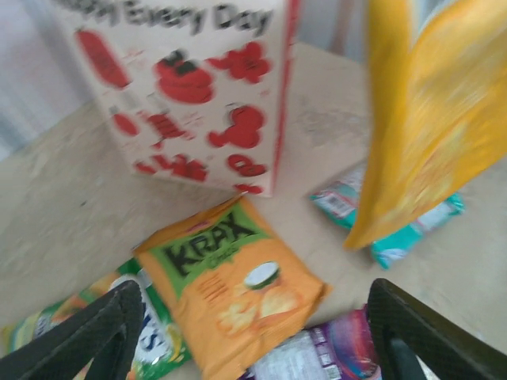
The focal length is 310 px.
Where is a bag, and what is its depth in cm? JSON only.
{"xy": [238, 293], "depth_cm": 31.5}
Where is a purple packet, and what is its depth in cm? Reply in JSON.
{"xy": [335, 350], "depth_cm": 29.5}
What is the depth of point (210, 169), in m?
0.391
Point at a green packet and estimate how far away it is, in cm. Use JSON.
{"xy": [161, 350], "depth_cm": 30.9}
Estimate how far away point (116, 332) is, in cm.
8.2
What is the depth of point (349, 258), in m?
0.378
